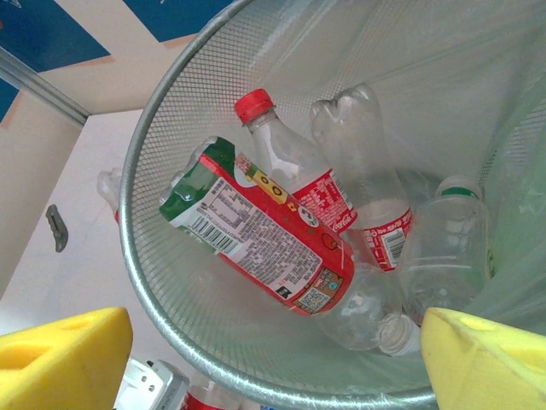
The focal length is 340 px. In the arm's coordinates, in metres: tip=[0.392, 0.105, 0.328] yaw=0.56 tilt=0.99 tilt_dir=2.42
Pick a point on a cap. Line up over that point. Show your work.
Cap: at (257, 102)
Spot straight below the gripper: (393, 360)
Error right in the picture ≈ -0.051 m
Error up in the picture ≈ 0.175 m
Picture right, in the arm's axes = (cos(yaw), sin(yaw)) = (cos(0.56), sin(0.56)) = (0.847, 0.531)
Picture up, in the arm's axes = (-sin(yaw), cos(yaw)) = (-0.531, 0.847)
Move = error right × picture right + error up × picture up = -0.051 × (0.847, 0.531) + 0.175 × (-0.531, 0.847) = (-0.136, 0.121) m
New position = tip + move = (0.392, 0.105) + (-0.136, 0.121) = (0.256, 0.226) m
Length of the move = √((-0.136)² + 0.121²) = 0.182 m
Already lined up (within 0.02 m)? 0.182 ≥ 0.02, so no
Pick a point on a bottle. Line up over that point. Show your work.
Bottle: at (345, 121)
Spot straight below the gripper: (393, 360)
Error right in the picture ≈ 0.005 m, ignoring height (the point only appears left of the landing spot because of the viewpoint)
Error up in the picture ≈ 0.180 m
Picture right, in the arm's axes = (cos(yaw), sin(yaw)) = (cos(0.56), sin(0.56)) = (0.847, 0.531)
Picture up, in the arm's axes = (-sin(yaw), cos(yaw)) = (-0.531, 0.847)
Move = error right × picture right + error up × picture up = 0.005 × (0.847, 0.531) + 0.180 × (-0.531, 0.847) = (-0.091, 0.155) m
New position = tip + move = (0.392, 0.105) + (-0.091, 0.155) = (0.301, 0.260) m
Length of the move = √((-0.091)² + 0.155²) = 0.180 m
Already lined up (within 0.02 m)? 0.180 ≥ 0.02, so no
